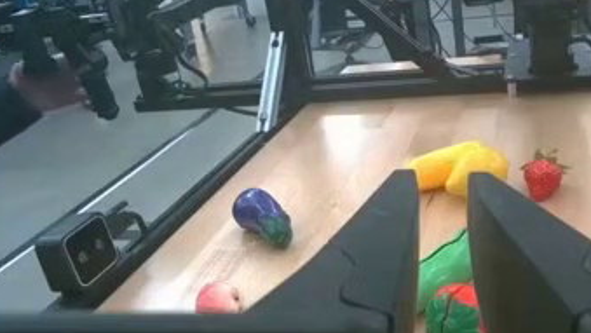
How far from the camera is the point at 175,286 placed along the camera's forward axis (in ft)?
1.56

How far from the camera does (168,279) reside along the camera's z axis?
48.5 cm

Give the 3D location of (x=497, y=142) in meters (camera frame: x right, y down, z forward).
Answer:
(0.218, -0.025, 0.581)

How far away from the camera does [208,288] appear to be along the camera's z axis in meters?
0.42

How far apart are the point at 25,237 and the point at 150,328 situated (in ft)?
9.51

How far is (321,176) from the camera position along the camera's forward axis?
23.64 inches

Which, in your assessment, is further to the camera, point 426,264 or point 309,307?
point 426,264

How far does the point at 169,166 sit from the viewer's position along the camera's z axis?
2689 mm

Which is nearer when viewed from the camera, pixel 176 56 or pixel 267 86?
pixel 267 86

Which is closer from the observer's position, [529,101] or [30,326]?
[30,326]

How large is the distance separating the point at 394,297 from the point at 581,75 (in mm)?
704

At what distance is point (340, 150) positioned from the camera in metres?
0.65

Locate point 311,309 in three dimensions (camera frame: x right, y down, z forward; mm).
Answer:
(2, 14, 60)

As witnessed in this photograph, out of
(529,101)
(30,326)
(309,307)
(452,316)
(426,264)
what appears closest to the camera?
(30,326)

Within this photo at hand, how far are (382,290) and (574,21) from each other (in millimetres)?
728

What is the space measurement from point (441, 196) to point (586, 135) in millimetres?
187

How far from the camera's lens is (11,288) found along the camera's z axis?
2.35 metres

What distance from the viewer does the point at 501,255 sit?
0.08 metres

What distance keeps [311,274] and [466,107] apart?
0.68 metres

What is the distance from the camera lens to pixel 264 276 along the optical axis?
1.499 ft

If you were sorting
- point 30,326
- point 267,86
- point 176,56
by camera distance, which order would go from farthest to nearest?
point 176,56, point 267,86, point 30,326

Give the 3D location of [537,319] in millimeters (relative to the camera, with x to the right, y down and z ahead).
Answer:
(29, 18, 65)

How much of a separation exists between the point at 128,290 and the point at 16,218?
2.70m
